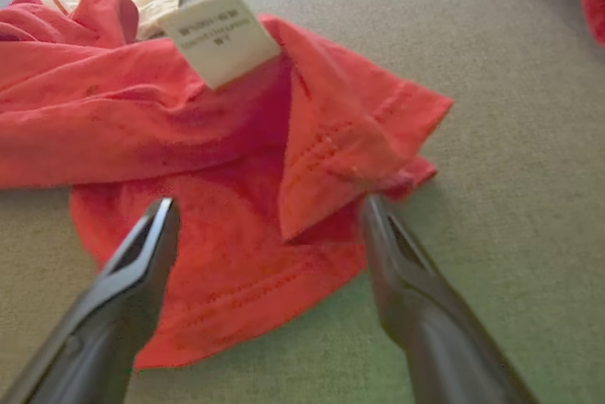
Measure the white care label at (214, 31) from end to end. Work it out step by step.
Actual size ≈ 2.7 cm
Endpoints: (193, 2), (245, 74)
Size in pixels = √((245 - 193)² + (74 - 2)²) = 89 px
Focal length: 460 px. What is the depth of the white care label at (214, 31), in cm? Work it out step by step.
Distance = focal length × actual size / size in pixels = 460 × 2.7 / 89 = 14.0 cm
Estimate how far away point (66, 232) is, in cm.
20.5
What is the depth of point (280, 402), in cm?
14.5
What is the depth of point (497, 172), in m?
0.17
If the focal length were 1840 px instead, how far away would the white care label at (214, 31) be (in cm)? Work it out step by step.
Distance = focal length × actual size / size in pixels = 1840 × 2.7 / 89 = 55.8 cm
